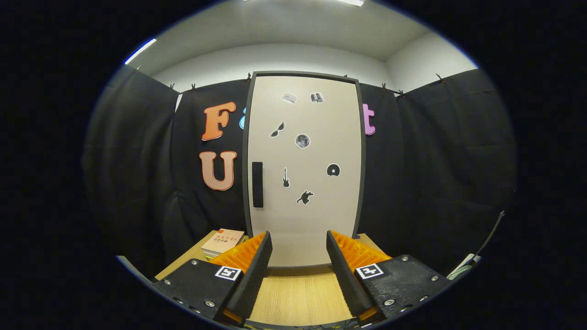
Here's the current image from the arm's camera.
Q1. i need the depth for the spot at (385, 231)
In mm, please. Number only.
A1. 878

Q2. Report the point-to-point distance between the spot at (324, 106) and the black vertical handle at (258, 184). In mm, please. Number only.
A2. 236

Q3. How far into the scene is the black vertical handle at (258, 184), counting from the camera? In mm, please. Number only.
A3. 288

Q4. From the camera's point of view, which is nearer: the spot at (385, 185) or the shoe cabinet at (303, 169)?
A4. shoe cabinet at (303, 169)

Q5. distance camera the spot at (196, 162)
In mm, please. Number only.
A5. 739

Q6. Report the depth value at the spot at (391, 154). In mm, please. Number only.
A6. 841

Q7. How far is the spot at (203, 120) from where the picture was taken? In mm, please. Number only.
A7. 728

